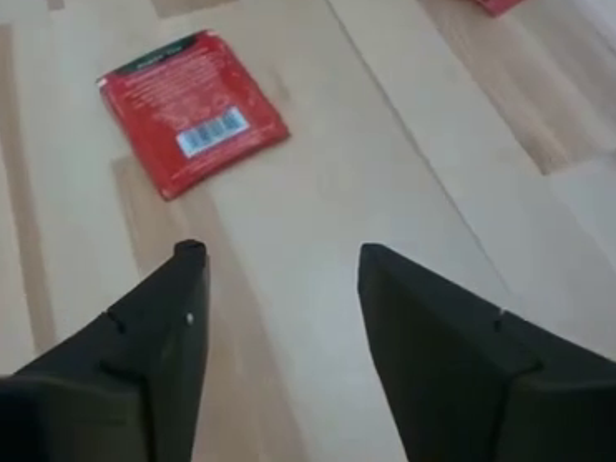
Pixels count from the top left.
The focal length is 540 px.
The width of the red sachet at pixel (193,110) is 6.3cm.
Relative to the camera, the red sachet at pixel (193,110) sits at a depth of 24.6cm.
